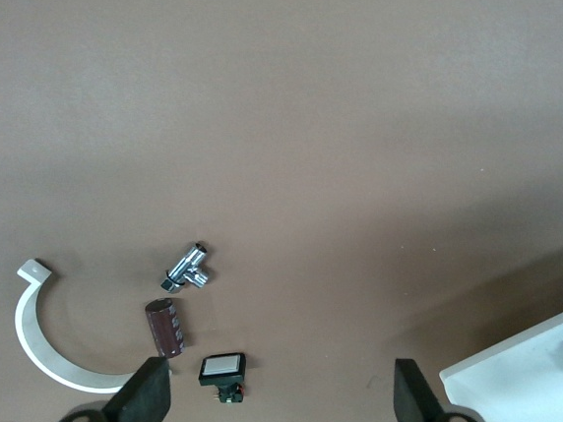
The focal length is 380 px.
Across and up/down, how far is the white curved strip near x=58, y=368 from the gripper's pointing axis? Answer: It's 27.5 centimeters left and 11.5 centimeters down in the gripper's frame.
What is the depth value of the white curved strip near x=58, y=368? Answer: About 43.6 centimeters.
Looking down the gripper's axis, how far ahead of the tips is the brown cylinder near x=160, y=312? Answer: 23.7 centimeters.
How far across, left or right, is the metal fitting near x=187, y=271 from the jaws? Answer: 11.3 centimeters left, approximately.
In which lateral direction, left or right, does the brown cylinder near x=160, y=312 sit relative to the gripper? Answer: Left, I think.
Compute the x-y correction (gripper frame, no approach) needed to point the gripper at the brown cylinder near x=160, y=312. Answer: The in-plane displacement from the gripper axis to the brown cylinder near x=160, y=312 amounts to 14.4 centimeters left and 4.1 centimeters down.
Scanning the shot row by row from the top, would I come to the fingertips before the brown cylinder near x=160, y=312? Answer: No.
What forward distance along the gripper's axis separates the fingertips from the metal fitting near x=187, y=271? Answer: 23.4 centimeters forward.
